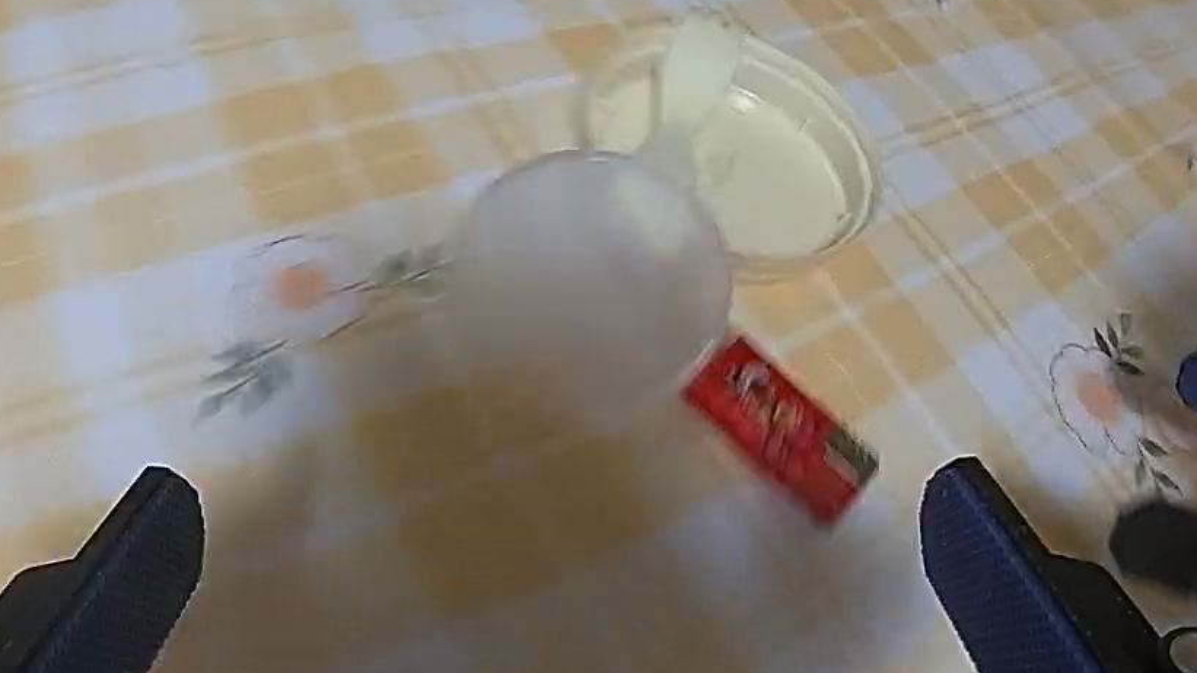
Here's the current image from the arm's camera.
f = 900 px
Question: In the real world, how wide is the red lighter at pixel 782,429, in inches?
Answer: about 0.9 in

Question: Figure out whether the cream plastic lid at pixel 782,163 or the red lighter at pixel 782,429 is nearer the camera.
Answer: the red lighter

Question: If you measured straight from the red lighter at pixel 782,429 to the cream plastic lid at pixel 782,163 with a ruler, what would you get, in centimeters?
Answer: about 9.9 cm

